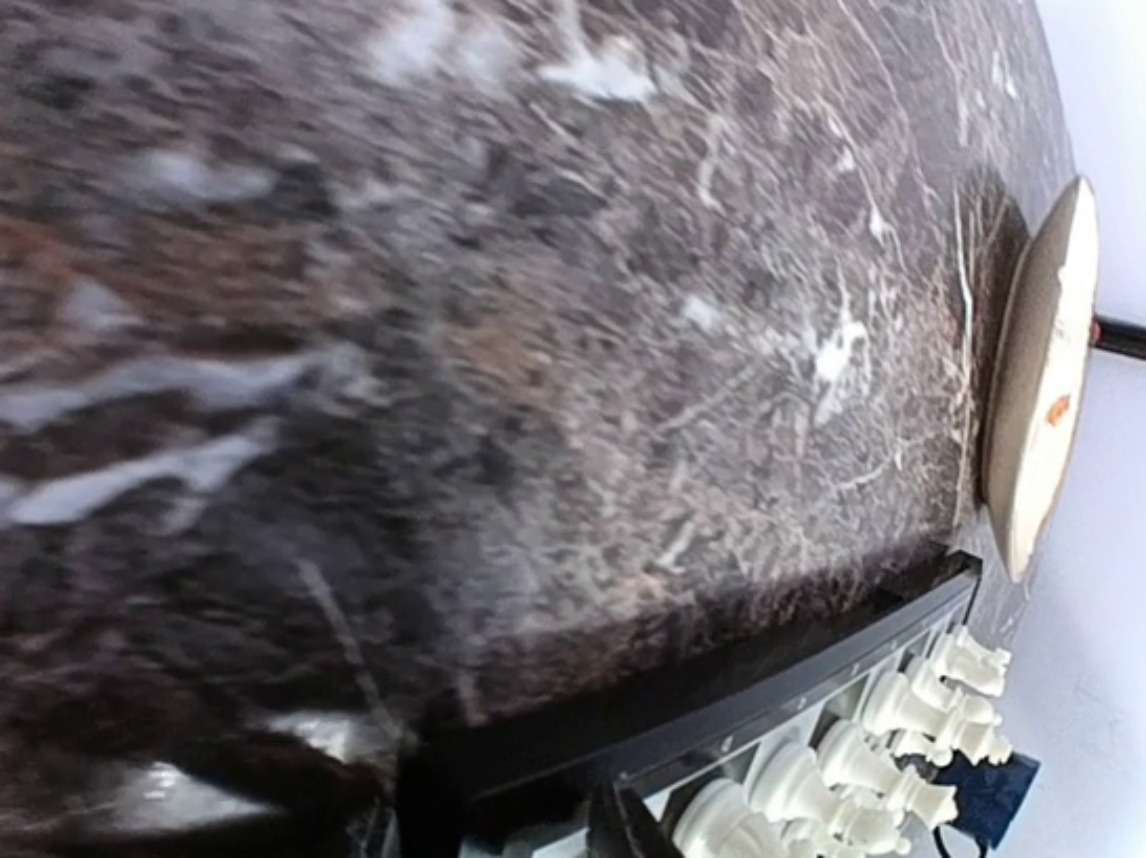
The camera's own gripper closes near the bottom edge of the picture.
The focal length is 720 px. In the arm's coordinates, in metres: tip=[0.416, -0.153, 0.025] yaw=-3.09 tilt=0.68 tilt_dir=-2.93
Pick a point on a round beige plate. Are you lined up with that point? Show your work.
Round beige plate: pixel (1048, 324)
Going straight down, the gripper lands at: (494, 824)
Gap right in the image ≈ 0.252 m
Gap up in the image ≈ 0.053 m
Image right, in the arm's axes = (cos(yaw), sin(yaw)) = (cos(-3.09), sin(-3.09)) = (-0.999, -0.052)
Image up, in the arm's axes = (-sin(yaw), cos(yaw)) = (0.052, -0.999)
Move = gap right × image right + gap up × image up = 0.252 × (-0.999, -0.052) + 0.053 × (0.052, -0.999) = (-0.249, -0.066) m
Target = tip + move = (0.416, -0.153) + (-0.249, -0.066) = (0.167, -0.219) m
Distance to move = √((-0.249)² + (-0.066)²) = 0.258 m
Lined up (within 0.02 m)? 0.258 ≥ 0.02, so no
